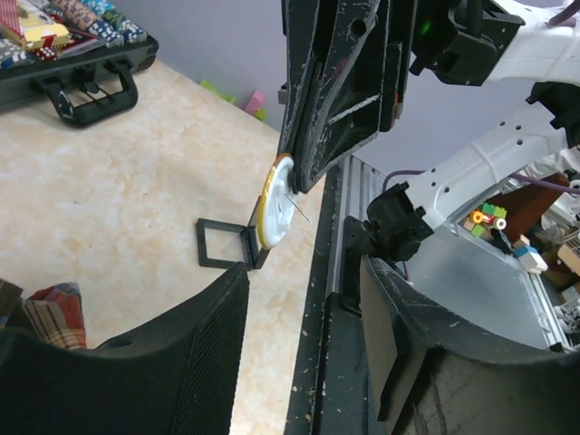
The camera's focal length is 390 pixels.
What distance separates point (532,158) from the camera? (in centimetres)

46.9 centimetres.

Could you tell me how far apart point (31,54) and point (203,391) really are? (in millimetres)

552 millimetres.

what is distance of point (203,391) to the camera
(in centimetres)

8.2 centimetres.

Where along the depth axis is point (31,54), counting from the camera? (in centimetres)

48.5 centimetres.

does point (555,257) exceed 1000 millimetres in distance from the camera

Yes.

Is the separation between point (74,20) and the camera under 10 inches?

No.

